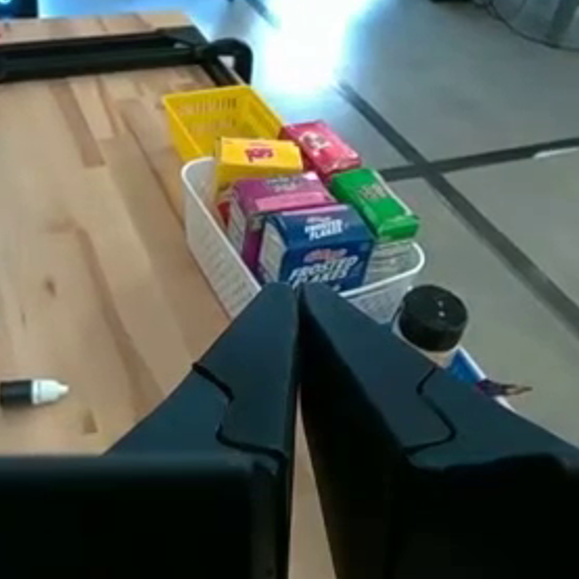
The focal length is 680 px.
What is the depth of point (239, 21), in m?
3.086
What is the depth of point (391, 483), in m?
0.062
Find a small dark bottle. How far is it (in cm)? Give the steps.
Position in the image: (431, 318)
Edges: (399, 311), (461, 335)
Apparent span = √((461 − 399)² + (335 − 311)²) = 66 px
Real span ≈ 4.4 cm
Depth = focal length × real span ÷ apparent span = 680 × 4.4 ÷ 66 = 45.3 cm
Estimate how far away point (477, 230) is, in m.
2.086
